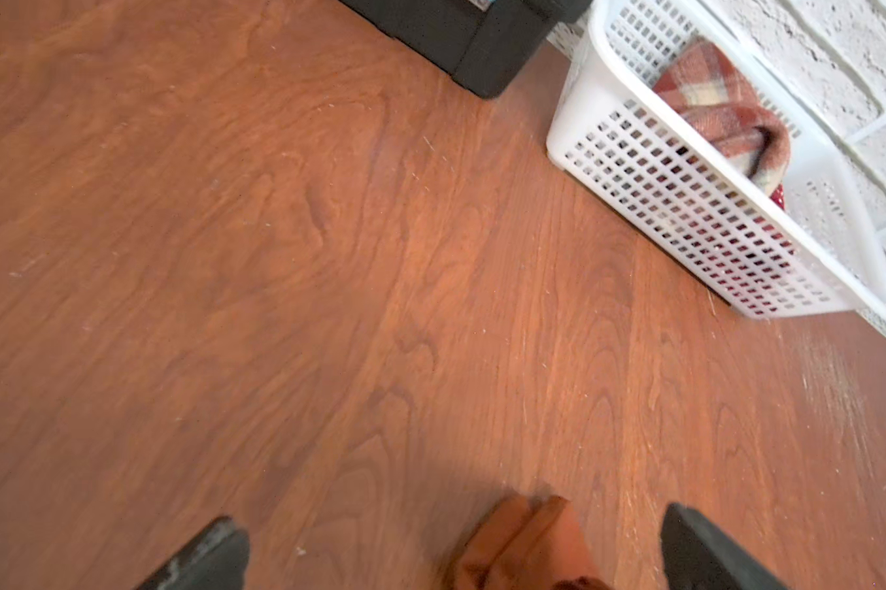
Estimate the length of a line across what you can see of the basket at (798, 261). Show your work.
Real span ≈ 30.7 cm
Edge pixels: (582, 39), (866, 308)
Span in the image = √((866 - 582)² + (308 - 39)²) = 391 px
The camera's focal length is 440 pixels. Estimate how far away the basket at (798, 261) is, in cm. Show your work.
Depth = focal length × real span / span in the image = 440 × 30.7 / 391 = 34.5 cm
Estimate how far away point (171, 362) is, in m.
0.19
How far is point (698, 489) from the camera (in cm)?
30.9
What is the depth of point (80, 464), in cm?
15.9
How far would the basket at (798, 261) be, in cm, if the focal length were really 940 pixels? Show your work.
Depth = focal length × real span / span in the image = 940 × 30.7 / 391 = 73.8 cm
